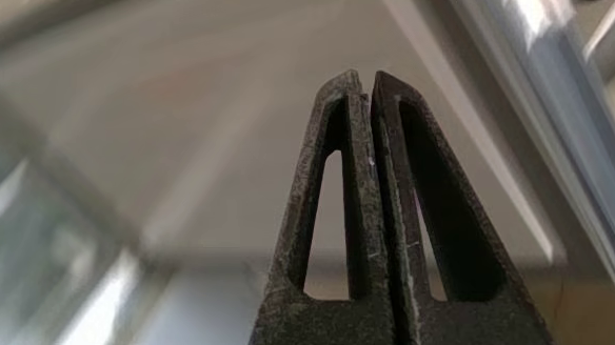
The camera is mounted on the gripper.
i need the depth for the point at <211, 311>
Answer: 0.910 m.
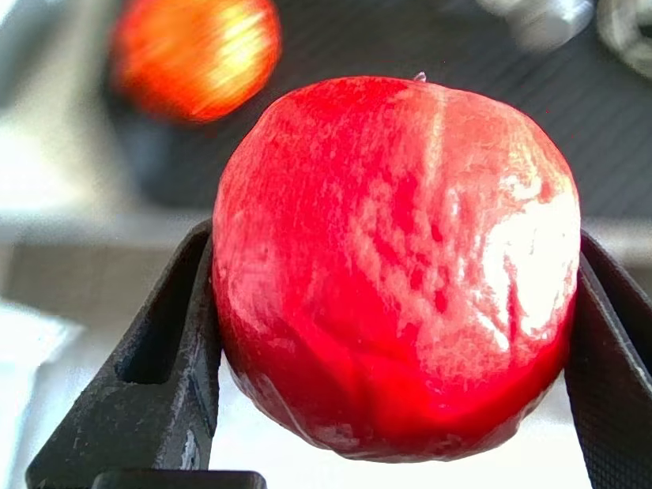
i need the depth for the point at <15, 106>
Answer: 0.369 m.
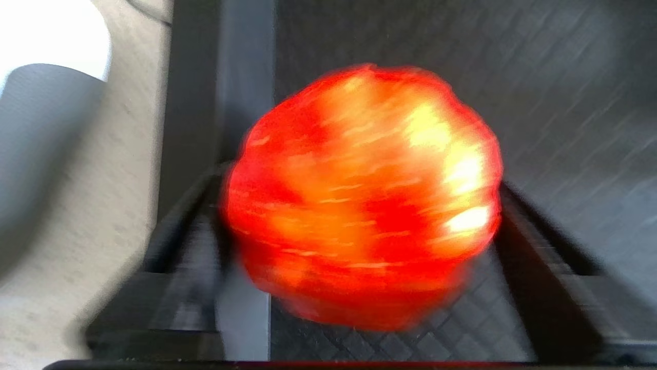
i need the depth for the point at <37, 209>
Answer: 0.159 m.
